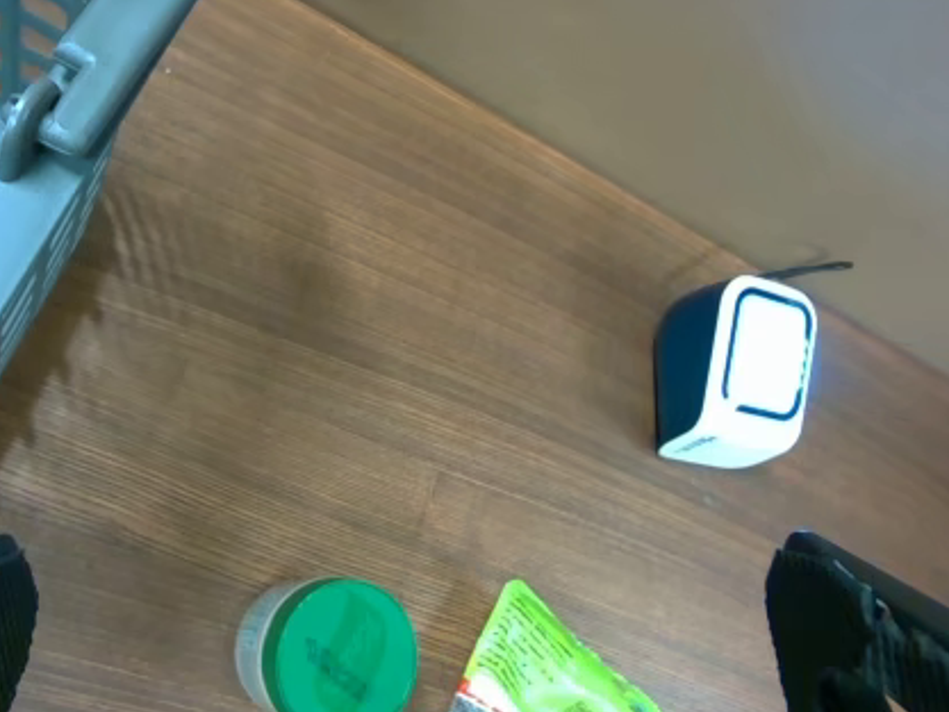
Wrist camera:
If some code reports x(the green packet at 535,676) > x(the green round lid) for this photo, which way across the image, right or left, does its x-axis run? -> right
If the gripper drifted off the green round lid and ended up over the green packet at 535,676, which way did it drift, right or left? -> right
